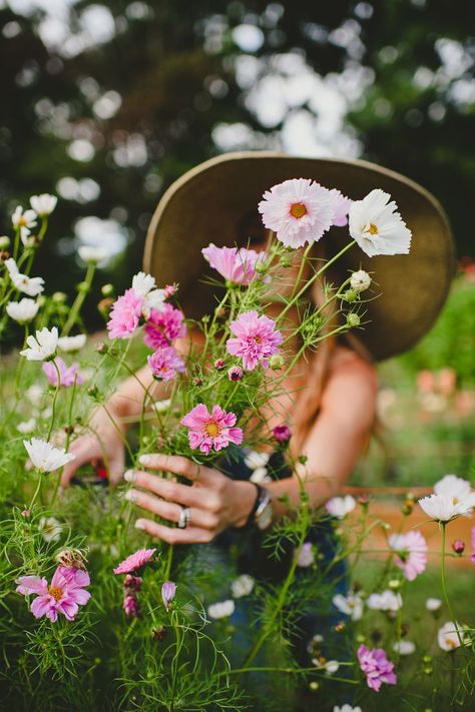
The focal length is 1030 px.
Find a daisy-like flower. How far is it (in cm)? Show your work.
Location: (299, 211)
Edge pixels: (261, 213), (336, 208)
Apparent size = √((336 - 261)² + (213 - 208)²) = 75 px
Real size ≈ 6.9 cm
Depth = focal length × real size / apparent size = 1030 × 6.9 / 75 = 94.8 cm
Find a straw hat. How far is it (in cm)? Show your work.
Location: (236, 217)
Edge pixels: (158, 205), (453, 268)
Apparent size = √((453 - 158)² + (268 - 205)²) = 302 px
Real size ≈ 45.7 cm
Depth = focal length × real size / apparent size = 1030 × 45.7 / 302 = 155.9 cm
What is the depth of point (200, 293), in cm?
162.0
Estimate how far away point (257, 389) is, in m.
1.00
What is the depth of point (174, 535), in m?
1.04
